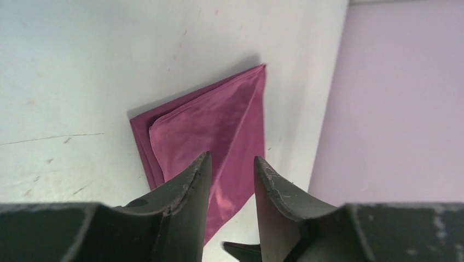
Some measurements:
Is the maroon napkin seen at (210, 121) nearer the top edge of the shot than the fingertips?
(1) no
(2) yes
2
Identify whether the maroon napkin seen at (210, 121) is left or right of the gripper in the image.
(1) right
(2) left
2
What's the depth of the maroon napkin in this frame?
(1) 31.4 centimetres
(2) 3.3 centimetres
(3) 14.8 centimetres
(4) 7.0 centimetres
1
